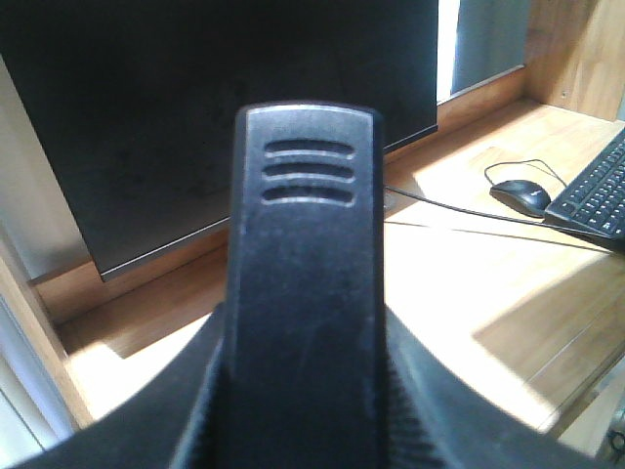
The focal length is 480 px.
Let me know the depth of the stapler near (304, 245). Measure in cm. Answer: 9.5 centimetres, roughly.
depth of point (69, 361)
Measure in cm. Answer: Its depth is about 61.7 centimetres.
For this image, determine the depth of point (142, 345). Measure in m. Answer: Estimated at 0.636 metres.
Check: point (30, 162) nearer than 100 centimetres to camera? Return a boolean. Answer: true
